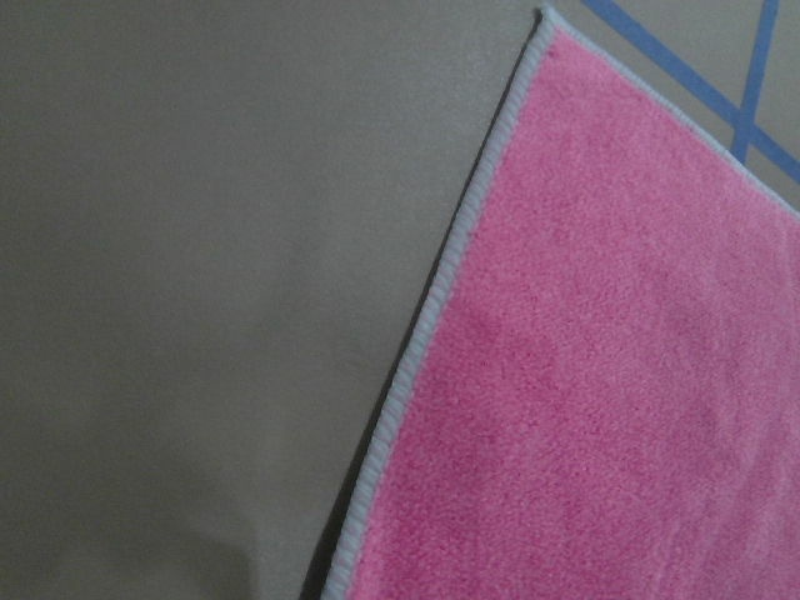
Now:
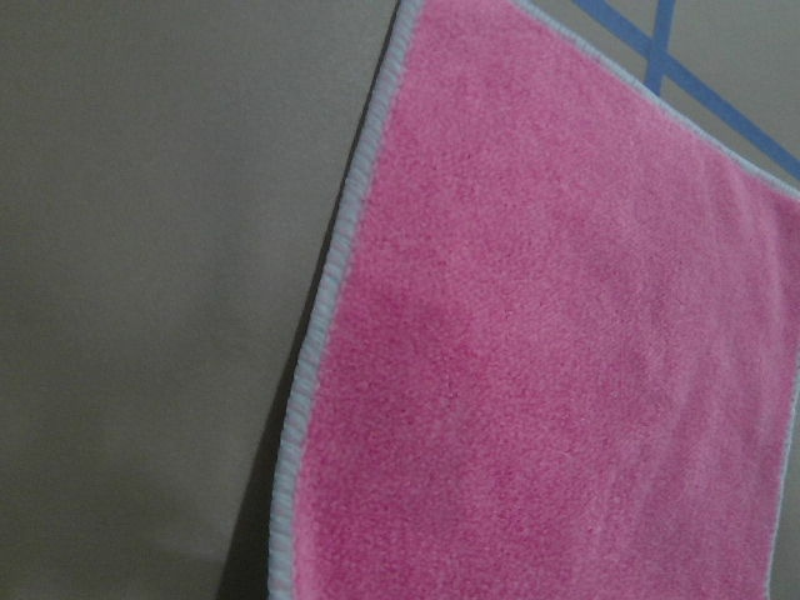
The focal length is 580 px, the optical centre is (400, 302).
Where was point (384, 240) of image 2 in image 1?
[485, 271]
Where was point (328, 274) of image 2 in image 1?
[432, 295]
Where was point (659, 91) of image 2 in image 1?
[745, 160]
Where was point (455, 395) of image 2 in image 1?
[535, 423]
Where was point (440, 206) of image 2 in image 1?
[537, 247]
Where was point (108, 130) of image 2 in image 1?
[268, 151]
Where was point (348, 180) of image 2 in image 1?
[458, 215]
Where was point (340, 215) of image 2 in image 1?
[448, 245]
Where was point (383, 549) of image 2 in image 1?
[455, 557]
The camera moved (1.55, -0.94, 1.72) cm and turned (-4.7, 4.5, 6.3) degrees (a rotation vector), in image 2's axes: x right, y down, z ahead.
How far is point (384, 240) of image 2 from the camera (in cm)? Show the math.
Same point in image 1: (485, 271)
Lens distortion: small
Without the rotation = (485, 271) rotated by (4.7, -4.5, -6.3) degrees = (433, 217)
Disparity in x = 433 - 384 = 49 px
Pixels from centre = 433 - 400 = 33 px
Depth = (focal length * move right - pixels from centre * move ahead) / disparity = (580 * 1.55 - 33 * 1.72) / 49 = (899 - 56.76) / 49 = 842.24 / 49 = 17.2 cm
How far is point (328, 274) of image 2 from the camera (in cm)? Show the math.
Same point in image 1: (432, 295)
Lens distortion: small
Without the rotation = (432, 295) rotated by (4.7, -4.5, -6.3) degrees = (383, 246)
Disparity in x = 383 - 328 = 55 px
Pixels from centre = 383 - 400 = -17 px
Depth = (focal length * move right - pixels from centre * move ahead) / disparity = (580 * 1.55 - (-17) * 1.72) / 55 = (899 - (-29.24)) / 55 = 928.24 / 55 = 16.9 cm
